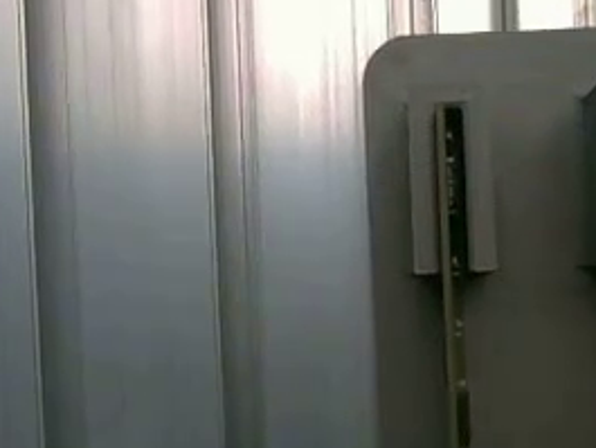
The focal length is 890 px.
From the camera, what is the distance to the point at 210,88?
0.650ft

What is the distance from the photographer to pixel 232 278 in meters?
0.20

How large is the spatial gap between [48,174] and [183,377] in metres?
0.05

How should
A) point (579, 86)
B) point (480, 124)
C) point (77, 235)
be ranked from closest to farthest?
1. point (480, 124)
2. point (579, 86)
3. point (77, 235)

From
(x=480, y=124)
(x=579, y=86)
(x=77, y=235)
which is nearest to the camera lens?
(x=480, y=124)

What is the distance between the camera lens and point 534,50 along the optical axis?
0.18 m

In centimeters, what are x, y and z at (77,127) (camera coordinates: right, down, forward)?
(-4.7, -2.1, 20.2)

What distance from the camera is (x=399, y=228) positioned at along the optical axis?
18.4 centimetres

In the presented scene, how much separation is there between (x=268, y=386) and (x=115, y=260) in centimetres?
4.3

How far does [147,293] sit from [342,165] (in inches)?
1.99

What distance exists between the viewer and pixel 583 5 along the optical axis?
0.616ft

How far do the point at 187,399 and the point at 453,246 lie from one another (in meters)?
0.07

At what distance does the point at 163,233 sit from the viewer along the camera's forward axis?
197mm

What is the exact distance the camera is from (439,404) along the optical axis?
0.18 m

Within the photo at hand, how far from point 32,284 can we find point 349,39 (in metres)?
0.09

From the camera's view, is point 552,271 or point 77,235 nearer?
point 552,271

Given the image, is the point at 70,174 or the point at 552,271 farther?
the point at 70,174

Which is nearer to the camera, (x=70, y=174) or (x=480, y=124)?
(x=480, y=124)

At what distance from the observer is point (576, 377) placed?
0.576ft

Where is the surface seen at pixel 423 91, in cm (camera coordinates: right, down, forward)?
(2.3, -2.4, 16.2)

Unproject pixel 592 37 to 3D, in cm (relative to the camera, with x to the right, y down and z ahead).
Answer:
(6.1, -3.9, 18.0)

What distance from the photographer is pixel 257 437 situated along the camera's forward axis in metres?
0.19
